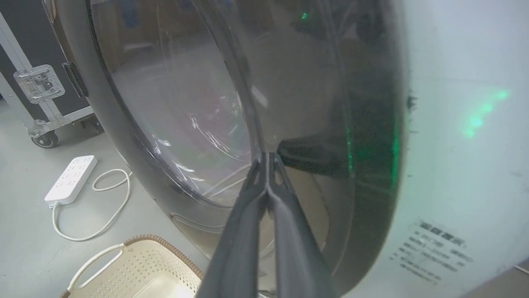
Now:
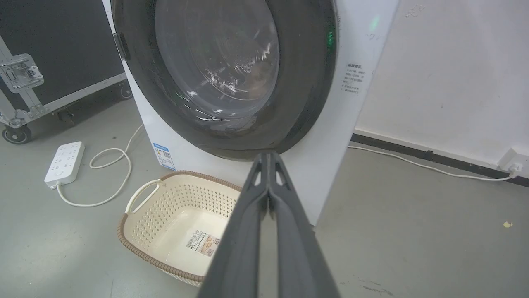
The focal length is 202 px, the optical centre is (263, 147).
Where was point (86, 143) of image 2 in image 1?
[101, 157]
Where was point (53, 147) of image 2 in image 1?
[71, 157]
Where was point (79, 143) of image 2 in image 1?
[91, 157]
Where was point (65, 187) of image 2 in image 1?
[62, 209]
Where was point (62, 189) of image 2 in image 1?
[58, 211]
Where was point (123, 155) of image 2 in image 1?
[125, 180]
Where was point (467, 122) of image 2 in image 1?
out of view
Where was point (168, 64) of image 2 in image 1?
[132, 106]
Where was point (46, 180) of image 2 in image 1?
[46, 199]
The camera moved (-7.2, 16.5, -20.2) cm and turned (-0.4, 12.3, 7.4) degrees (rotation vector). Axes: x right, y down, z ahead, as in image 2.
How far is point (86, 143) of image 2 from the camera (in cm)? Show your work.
Same point in image 1: (101, 157)
Lens distortion: small
With the camera's turn undone = (101, 157) rotated by (0.4, -12.3, -7.4) degrees = (17, 187)
Disparity in x = 17 - 86 = -69 px
Pixels from centre = 17 - 263 = -246 px
Depth = (focal length × move right - pixels from centre × move ahead) / disparity = (202 × (-7.2) - (-246) × (-20.2)) / (-69) = (-1454.4 - 4969.2) / (-69) = -6423.6 / (-69) = 93.1 cm
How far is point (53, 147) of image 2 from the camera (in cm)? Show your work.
Same point in image 1: (71, 157)
Lens distortion: too large to triangulate
Depth by eye ≈ 89.6 cm
